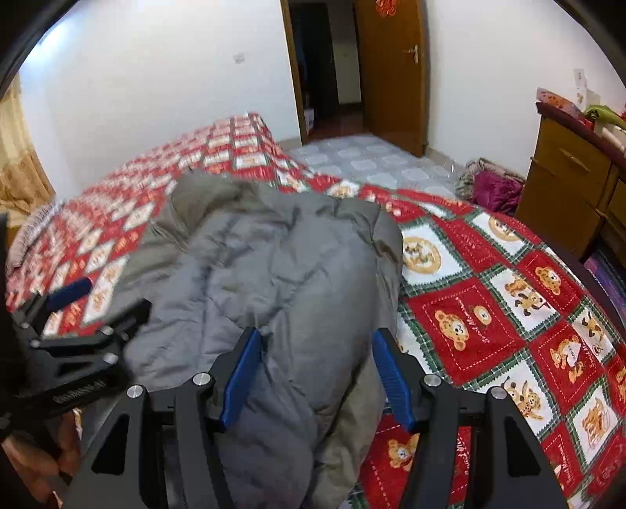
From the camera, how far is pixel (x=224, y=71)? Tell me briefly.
Pixel (x=224, y=71) appears at a camera distance of 1.56 metres.
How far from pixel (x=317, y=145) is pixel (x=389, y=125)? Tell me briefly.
From pixel (x=389, y=125) to pixel (x=317, y=145) it is 0.82 metres.
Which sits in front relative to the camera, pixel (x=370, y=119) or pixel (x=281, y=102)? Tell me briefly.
Comparing pixel (x=370, y=119) and pixel (x=281, y=102), the smaller distance from the camera belongs to pixel (x=281, y=102).
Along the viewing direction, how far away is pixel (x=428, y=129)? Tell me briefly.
The depth of pixel (x=428, y=129) is 1.78 metres.
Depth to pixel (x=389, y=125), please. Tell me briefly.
The estimated depth of pixel (x=389, y=125) from the camera is 2.14 metres.
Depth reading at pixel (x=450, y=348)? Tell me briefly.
The camera is separated from pixel (x=450, y=348) by 0.19 metres.
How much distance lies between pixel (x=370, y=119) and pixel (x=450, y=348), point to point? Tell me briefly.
The 3D distance between pixel (x=370, y=119) and pixel (x=450, y=348) comes to 2.94 metres.
